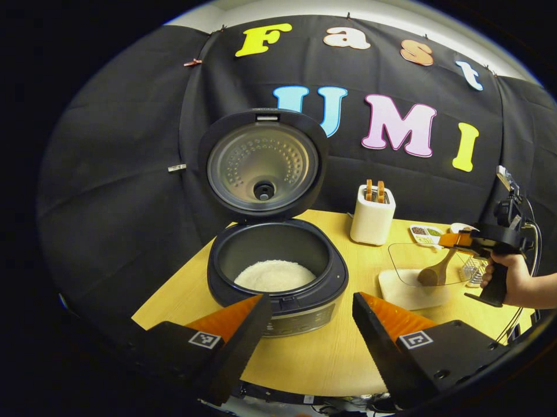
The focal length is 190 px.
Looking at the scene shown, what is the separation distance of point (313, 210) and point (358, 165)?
1.008 ft

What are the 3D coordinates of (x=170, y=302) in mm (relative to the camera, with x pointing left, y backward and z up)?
(263, -323, -237)

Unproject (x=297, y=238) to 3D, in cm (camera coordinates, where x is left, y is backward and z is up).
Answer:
(-4.0, -38.5, -7.2)

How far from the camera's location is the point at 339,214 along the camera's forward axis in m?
0.781

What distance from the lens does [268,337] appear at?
24.6 centimetres

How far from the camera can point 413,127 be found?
1.909ft

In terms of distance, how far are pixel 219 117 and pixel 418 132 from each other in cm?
94.0

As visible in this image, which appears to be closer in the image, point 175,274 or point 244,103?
point 175,274

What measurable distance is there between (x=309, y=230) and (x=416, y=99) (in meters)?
0.834

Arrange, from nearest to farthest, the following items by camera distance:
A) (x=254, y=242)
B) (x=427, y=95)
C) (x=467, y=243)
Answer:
(x=467, y=243) → (x=254, y=242) → (x=427, y=95)

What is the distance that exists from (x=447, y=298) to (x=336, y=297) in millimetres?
353

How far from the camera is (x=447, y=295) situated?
0.266 metres

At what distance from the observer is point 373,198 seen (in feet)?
1.851

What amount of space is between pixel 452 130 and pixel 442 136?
0.077 m

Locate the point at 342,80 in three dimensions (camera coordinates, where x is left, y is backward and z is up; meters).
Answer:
(-0.244, -0.603, 0.657)

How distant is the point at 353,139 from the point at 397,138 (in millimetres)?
202

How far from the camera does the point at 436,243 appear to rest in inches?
19.15

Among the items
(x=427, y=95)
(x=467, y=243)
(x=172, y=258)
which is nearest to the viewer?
(x=467, y=243)

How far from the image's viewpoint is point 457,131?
19.22 inches

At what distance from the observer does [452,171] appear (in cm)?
57.3

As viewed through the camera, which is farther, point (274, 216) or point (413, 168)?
point (413, 168)

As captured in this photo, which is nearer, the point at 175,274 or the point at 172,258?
the point at 175,274

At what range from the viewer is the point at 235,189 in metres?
0.354
